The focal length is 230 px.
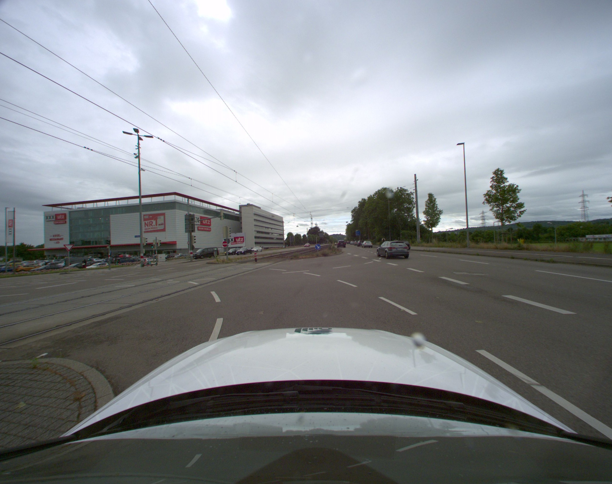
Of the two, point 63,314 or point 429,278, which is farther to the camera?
point 429,278

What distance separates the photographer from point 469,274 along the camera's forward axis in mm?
9112

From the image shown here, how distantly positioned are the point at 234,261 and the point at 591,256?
2451 centimetres

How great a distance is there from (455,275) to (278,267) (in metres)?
9.22

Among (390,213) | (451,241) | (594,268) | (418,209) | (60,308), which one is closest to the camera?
(60,308)

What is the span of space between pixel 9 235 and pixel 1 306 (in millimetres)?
49877

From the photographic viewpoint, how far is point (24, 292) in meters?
9.61

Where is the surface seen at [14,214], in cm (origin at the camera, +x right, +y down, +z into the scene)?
(-4824, -415, 3729)

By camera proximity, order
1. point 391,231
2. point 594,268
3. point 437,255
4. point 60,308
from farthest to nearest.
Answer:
point 391,231, point 437,255, point 594,268, point 60,308

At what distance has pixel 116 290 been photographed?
28.7 ft

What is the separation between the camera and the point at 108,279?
12.5 meters

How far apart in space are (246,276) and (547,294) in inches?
398

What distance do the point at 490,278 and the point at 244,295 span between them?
8.48 meters

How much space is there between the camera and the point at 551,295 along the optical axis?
18.7 feet

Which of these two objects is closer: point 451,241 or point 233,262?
point 233,262

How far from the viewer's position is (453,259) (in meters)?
15.4

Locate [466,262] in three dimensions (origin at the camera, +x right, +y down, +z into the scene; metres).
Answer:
(9.19, 1.27, 13.48)

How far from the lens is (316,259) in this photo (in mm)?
19300

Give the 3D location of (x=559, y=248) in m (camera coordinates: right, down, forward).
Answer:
(17.98, 0.56, 16.53)

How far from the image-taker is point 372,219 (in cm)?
6102

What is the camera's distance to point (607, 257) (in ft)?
39.1

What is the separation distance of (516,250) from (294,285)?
2072 cm
